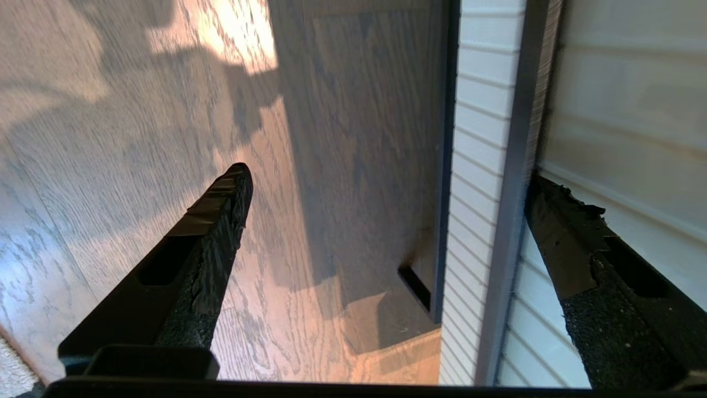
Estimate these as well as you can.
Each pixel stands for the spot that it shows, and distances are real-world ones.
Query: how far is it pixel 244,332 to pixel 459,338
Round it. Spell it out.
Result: Twenty-seven centimetres.
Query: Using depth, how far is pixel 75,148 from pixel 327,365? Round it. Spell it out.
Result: Forty-three centimetres.
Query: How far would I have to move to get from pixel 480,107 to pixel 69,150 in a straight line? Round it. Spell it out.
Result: Thirty-four centimetres.
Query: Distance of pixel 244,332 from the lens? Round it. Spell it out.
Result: Forty-six centimetres.
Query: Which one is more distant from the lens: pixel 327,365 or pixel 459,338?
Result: Pixel 327,365.
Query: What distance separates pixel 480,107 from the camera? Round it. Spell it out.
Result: Twenty-five centimetres.
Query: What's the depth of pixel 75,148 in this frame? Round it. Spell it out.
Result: Thirty centimetres.
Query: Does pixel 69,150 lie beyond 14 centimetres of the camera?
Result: Yes.
